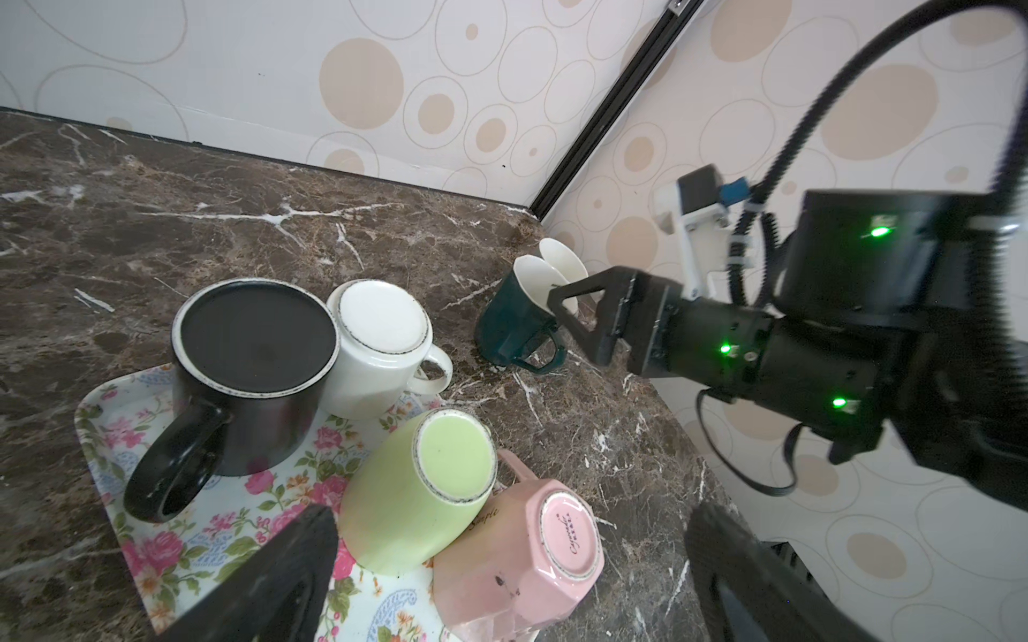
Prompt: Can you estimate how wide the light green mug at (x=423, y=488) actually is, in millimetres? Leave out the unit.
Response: 70

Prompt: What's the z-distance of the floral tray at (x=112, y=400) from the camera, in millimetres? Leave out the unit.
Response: 221

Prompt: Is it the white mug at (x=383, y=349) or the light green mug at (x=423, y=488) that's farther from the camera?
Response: white mug

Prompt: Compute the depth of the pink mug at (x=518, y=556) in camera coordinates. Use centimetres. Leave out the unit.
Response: 20.7

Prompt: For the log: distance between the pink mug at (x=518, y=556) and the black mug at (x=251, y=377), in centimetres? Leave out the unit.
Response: 17.2

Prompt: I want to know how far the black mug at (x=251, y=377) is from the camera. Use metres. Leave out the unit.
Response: 0.187

